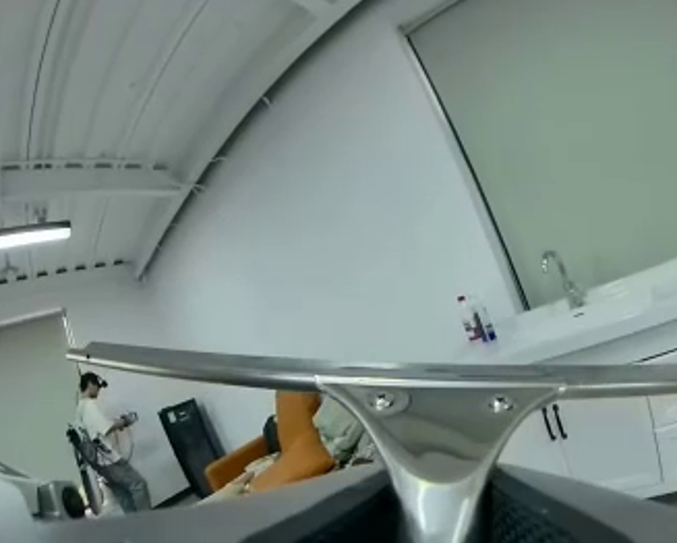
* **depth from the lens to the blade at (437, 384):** 0.1 m.
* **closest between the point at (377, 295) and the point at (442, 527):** The point at (442, 527).
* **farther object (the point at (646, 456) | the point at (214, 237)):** The point at (214, 237).
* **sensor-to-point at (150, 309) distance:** 4.0 m.
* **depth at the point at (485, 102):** 1.4 m.
